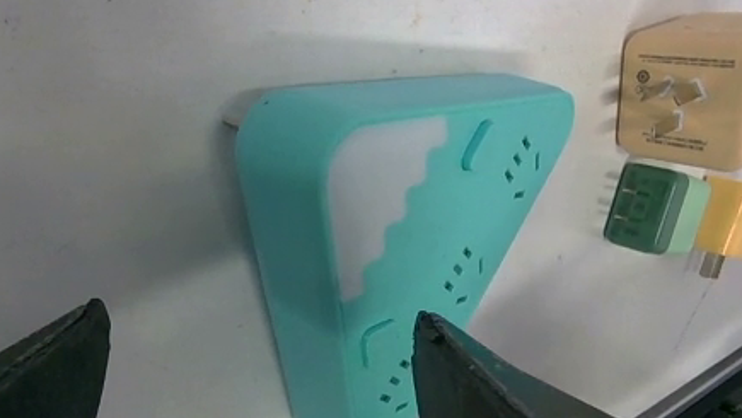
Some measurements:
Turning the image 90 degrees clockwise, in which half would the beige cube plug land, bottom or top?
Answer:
bottom
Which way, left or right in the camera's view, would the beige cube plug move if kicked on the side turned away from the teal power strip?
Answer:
left
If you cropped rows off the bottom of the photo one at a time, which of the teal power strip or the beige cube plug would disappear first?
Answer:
the teal power strip
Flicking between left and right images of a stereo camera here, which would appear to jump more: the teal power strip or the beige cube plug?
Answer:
the teal power strip
